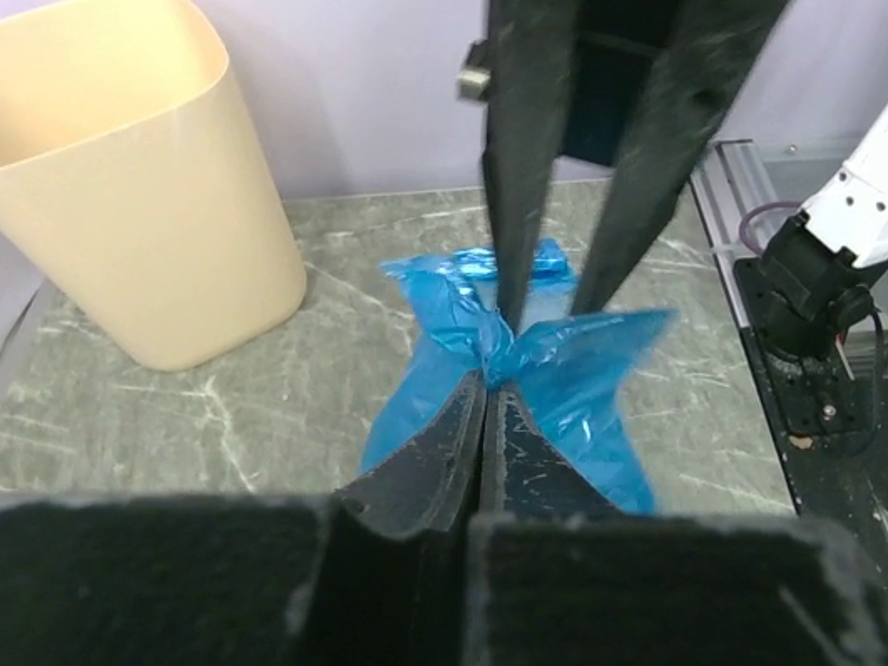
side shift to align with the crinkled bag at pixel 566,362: 17mm right
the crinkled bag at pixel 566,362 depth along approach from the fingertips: 11mm
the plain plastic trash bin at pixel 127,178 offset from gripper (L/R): 270mm left
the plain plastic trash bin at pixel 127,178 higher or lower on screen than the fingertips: higher
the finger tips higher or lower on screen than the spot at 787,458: higher
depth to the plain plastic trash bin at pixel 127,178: 452mm
